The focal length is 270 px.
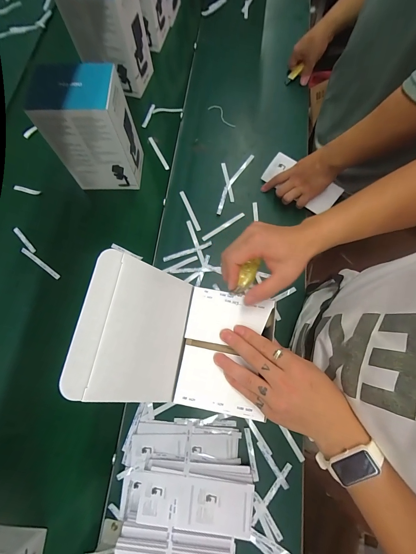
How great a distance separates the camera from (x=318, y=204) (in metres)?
0.620

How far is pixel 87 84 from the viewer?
552 mm

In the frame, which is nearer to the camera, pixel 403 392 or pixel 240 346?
pixel 403 392

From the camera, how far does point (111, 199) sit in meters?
0.682

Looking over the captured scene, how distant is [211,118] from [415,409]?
770mm

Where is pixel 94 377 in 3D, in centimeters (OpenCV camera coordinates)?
(-10.7, 9.5, 25.8)

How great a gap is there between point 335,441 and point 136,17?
0.962 m

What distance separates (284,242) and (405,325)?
15.0 centimetres

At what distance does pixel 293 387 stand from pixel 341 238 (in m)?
0.197

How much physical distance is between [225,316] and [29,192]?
2.131 ft

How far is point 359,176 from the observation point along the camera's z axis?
1.957 ft

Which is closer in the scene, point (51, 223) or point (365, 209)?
point (365, 209)

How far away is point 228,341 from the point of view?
1.139ft

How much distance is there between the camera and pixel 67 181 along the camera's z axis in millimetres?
700

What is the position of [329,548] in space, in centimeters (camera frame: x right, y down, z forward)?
(32.2, 72.0, 72.1)

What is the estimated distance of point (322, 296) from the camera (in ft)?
1.504

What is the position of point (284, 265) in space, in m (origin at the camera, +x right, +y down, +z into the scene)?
(0.092, -0.014, 0.329)

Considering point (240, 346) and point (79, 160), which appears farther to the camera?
point (79, 160)

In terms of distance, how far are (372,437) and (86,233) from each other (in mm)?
636

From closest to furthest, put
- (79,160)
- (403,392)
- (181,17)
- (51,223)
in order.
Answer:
(403,392) < (79,160) < (51,223) < (181,17)

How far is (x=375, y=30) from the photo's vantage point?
1.580 ft

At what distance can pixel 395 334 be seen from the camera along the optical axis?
265 millimetres

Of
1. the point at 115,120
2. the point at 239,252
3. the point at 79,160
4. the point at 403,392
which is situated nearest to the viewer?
the point at 403,392
